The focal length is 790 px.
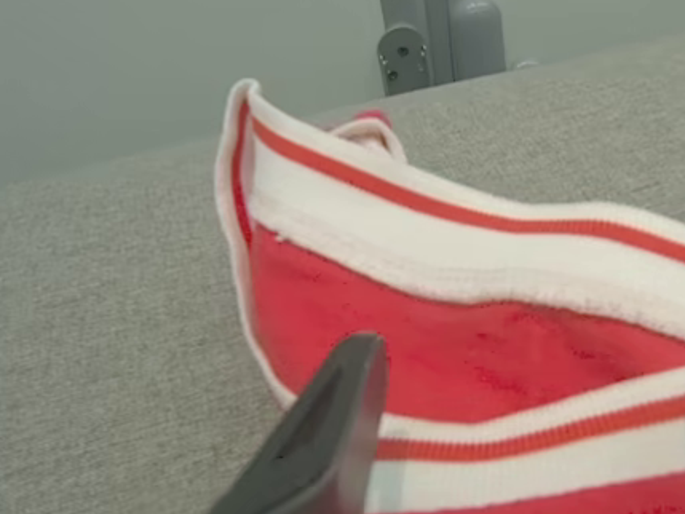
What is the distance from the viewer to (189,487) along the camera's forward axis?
0.591 feet

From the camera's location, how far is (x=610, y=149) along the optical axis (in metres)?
0.250

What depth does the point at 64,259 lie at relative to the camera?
254 millimetres

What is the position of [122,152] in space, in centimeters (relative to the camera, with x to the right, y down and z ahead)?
(-15.3, -7.3, 61.1)

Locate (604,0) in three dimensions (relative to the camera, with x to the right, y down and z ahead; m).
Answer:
(0.210, -0.209, 0.621)

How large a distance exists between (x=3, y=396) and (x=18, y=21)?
0.390 metres

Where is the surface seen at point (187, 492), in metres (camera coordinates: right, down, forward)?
(-0.034, 0.052, 0.179)

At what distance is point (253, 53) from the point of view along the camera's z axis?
58.1 centimetres

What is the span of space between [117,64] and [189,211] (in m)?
0.341

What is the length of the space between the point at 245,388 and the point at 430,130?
0.125 meters

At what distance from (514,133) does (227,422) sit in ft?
0.466

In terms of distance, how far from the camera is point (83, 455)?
193mm

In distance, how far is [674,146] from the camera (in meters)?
0.245

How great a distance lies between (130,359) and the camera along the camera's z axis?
21.4 cm

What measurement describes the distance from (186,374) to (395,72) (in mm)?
448

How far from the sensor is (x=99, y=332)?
0.224 m

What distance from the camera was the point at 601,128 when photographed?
0.261 metres

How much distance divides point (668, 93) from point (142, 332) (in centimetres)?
19.7
